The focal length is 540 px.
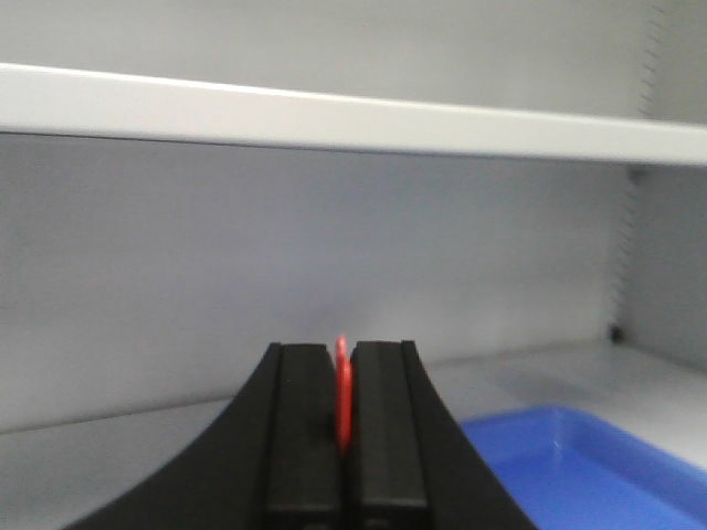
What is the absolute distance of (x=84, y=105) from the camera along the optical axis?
6.45 inches

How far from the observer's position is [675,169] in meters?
0.71

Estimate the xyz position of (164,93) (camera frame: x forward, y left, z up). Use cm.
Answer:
(17.2, 5.5, 4.7)

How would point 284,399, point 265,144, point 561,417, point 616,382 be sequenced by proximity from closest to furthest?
1. point 284,399
2. point 265,144
3. point 561,417
4. point 616,382

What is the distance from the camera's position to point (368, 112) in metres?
0.20

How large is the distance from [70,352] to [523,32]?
0.61 meters

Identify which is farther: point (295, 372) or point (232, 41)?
point (232, 41)

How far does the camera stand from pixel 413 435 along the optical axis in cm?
8.3

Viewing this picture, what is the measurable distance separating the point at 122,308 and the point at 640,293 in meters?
0.67

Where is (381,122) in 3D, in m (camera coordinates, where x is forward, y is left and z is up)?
(0.205, -0.016, 0.045)

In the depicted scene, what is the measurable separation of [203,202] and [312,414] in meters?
0.47

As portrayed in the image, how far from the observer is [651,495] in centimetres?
42.1

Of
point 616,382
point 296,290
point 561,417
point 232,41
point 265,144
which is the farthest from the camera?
point 616,382

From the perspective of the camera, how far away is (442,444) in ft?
0.27

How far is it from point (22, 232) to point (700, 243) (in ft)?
2.50

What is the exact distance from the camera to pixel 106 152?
0.49 m

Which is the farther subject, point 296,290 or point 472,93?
point 472,93

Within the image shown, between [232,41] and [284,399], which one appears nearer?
[284,399]

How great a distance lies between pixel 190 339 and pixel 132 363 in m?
0.06

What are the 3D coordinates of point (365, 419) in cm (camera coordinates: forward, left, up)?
(8.5, -0.4, -2.8)

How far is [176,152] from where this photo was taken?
515mm

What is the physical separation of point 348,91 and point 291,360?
1.699 ft

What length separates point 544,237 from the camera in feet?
2.38
